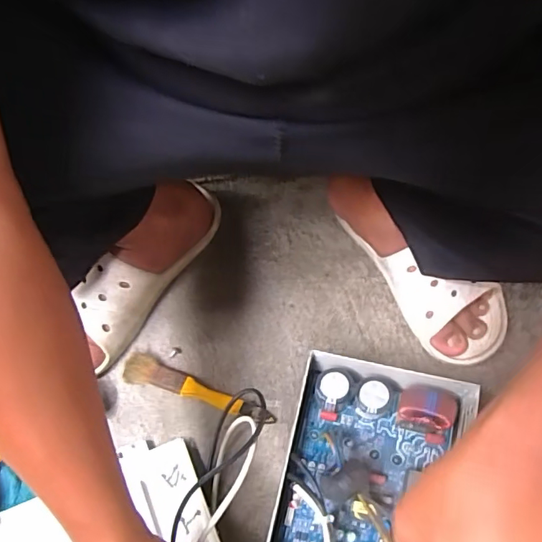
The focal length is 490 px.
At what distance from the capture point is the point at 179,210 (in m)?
0.526

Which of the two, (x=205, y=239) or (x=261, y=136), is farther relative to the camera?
(x=205, y=239)

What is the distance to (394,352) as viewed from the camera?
545 millimetres

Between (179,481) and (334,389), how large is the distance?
7.50 inches

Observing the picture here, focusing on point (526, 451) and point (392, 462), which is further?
point (392, 462)

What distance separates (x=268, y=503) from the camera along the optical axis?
45.7cm

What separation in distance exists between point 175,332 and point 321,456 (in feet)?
0.725

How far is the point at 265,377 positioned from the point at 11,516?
0.963 ft

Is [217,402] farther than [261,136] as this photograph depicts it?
Yes

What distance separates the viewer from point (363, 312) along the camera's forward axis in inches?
22.56

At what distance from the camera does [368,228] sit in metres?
0.545

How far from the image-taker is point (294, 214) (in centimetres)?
63.9

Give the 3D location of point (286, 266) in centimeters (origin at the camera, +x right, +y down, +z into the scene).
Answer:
(1.8, -0.1, 60.3)

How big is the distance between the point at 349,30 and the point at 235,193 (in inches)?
16.65

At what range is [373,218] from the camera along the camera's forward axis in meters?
0.532

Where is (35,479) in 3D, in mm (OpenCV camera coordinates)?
(-138, 122, 269)

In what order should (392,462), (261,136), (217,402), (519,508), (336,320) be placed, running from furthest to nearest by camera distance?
(336,320), (217,402), (392,462), (261,136), (519,508)

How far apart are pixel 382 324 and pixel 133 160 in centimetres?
34.8

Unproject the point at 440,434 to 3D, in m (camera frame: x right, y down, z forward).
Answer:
(0.162, 0.157, 0.452)

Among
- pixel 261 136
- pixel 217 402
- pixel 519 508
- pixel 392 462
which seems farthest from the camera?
pixel 217 402

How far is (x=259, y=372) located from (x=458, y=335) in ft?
0.717

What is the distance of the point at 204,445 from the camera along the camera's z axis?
499 millimetres

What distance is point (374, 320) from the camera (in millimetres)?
567
